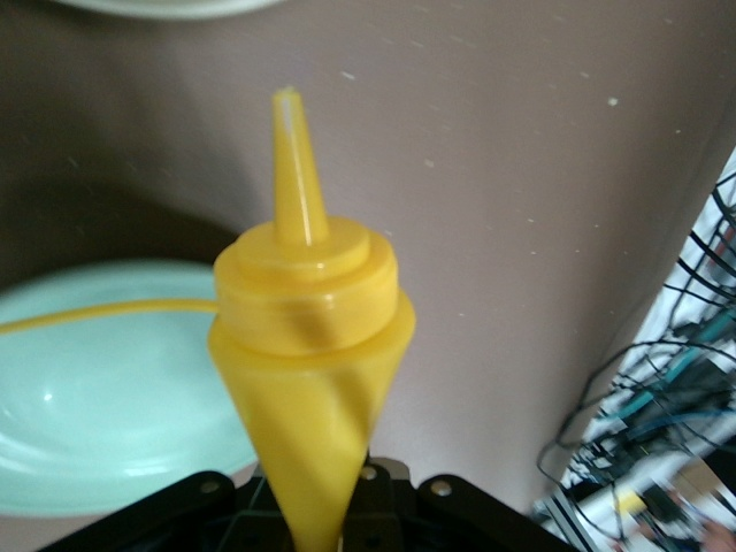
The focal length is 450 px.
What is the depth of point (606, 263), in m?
0.409
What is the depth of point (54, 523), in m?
0.324
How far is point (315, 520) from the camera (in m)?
0.098
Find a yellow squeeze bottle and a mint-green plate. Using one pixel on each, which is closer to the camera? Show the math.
Yellow squeeze bottle: at (313, 327), depth: about 9.6 cm
Mint-green plate: at (116, 407), depth: about 26.4 cm
Comparison: 9.6 < 26.4
Closer: yellow squeeze bottle
